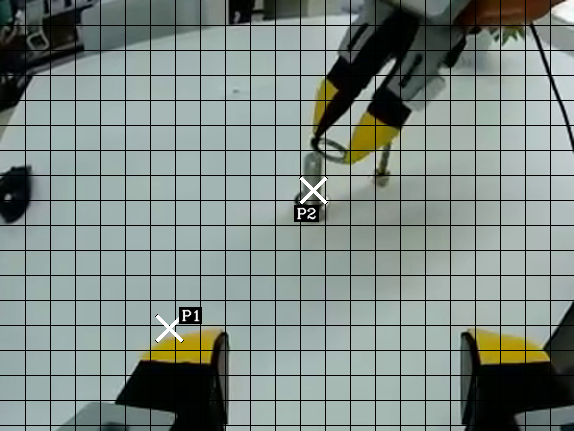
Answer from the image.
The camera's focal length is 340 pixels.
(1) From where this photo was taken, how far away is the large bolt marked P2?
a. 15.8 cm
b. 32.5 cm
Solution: b
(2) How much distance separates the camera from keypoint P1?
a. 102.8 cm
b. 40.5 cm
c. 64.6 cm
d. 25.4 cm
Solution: d
